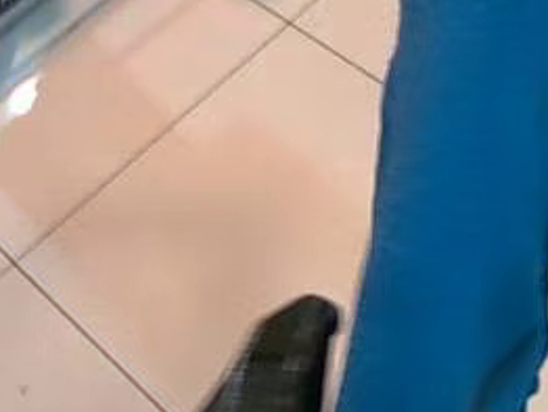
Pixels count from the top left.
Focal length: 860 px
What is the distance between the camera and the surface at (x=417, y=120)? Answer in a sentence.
The camera is 10.7 cm from the surface at (x=417, y=120).
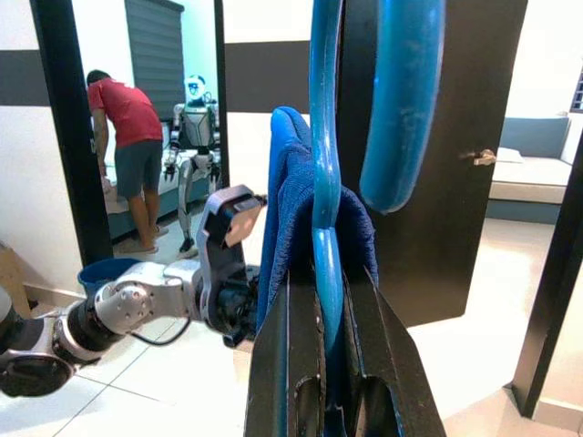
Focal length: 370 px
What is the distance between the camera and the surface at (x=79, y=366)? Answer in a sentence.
The camera is 40.2 cm from the surface at (x=79, y=366).
